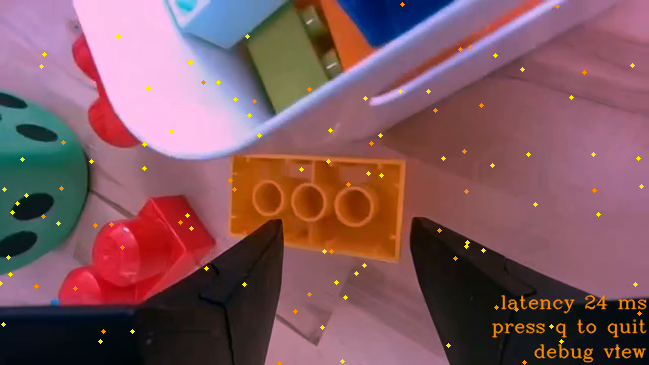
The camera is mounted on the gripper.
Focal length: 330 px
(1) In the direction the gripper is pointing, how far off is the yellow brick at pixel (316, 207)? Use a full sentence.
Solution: In the pointing direction, the distance still to close between the jaws and the yellow brick at pixel (316, 207) is 1.0 cm.
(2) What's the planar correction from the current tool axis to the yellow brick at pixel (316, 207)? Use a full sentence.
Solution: To aim the arm at the yellow brick at pixel (316, 207), jog it 1.2 cm left and 0.6 cm up.
